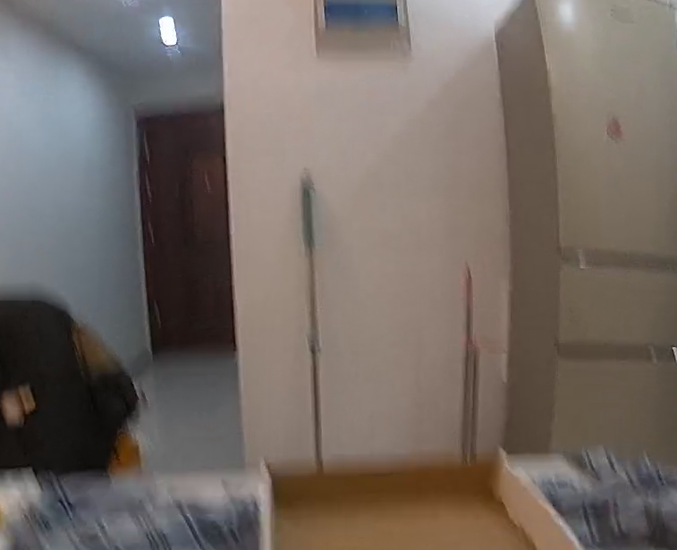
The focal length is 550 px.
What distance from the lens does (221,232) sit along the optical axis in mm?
4400

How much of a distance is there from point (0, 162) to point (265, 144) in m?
1.512

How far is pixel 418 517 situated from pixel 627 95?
1.336m

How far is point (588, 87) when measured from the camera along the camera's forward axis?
4.311ft

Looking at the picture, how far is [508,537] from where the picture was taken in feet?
1.398

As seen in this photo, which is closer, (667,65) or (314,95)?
(667,65)

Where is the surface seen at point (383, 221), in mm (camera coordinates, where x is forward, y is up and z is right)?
(1821, 181, 148)

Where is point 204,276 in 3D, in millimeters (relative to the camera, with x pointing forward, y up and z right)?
(4424, 3, -1086)

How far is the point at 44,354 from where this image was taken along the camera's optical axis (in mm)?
1365

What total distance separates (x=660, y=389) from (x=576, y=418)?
285 millimetres

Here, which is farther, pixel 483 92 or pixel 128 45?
pixel 128 45

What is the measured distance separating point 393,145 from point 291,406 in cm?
95.4

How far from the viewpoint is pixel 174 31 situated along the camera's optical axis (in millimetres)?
3342

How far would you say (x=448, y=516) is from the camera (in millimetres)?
465

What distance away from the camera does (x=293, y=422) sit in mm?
1845

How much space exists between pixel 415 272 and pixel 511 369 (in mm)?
459

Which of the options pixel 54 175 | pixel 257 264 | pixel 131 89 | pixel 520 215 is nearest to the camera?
pixel 520 215

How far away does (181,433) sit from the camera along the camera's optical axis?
269.7 centimetres

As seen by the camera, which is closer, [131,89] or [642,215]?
[642,215]

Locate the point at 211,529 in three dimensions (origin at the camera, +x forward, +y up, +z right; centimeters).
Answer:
(42.9, -21.8, -10.9)

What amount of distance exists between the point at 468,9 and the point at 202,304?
3320mm

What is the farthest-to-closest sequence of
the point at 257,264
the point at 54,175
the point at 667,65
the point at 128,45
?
the point at 128,45
the point at 54,175
the point at 257,264
the point at 667,65

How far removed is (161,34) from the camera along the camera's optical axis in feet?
10.998
